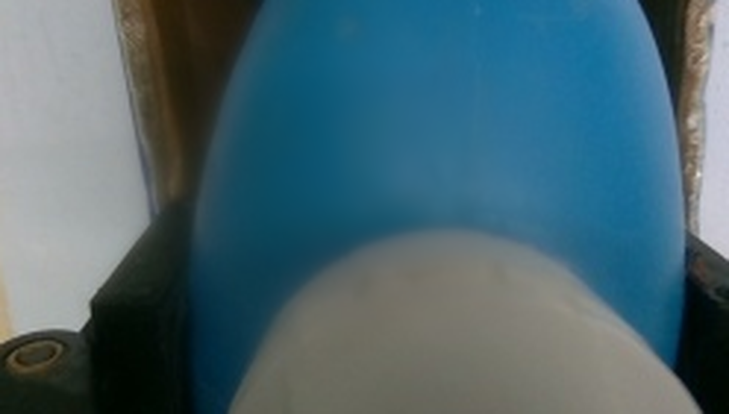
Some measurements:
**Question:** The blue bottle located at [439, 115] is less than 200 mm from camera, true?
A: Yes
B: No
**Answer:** A: Yes

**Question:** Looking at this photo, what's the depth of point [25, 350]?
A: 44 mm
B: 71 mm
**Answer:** B: 71 mm

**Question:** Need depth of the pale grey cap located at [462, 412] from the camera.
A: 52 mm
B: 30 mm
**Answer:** A: 52 mm

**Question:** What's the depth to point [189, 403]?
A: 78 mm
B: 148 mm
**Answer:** A: 78 mm

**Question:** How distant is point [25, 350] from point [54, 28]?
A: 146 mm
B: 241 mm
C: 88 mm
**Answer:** B: 241 mm

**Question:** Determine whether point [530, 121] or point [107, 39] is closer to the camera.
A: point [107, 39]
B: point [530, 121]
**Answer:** B: point [530, 121]

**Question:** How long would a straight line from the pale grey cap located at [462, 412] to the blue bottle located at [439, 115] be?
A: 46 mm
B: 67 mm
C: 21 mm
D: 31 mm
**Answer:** D: 31 mm

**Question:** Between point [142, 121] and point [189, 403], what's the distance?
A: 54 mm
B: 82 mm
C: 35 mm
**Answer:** A: 54 mm

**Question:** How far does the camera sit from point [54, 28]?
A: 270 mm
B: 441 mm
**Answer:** A: 270 mm

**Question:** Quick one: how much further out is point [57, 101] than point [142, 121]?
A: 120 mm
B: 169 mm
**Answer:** B: 169 mm

